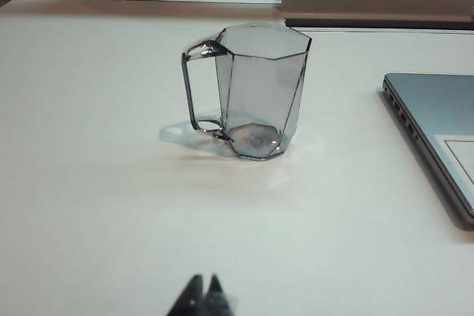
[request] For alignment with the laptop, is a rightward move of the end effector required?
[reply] yes
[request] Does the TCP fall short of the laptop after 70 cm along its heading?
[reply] no
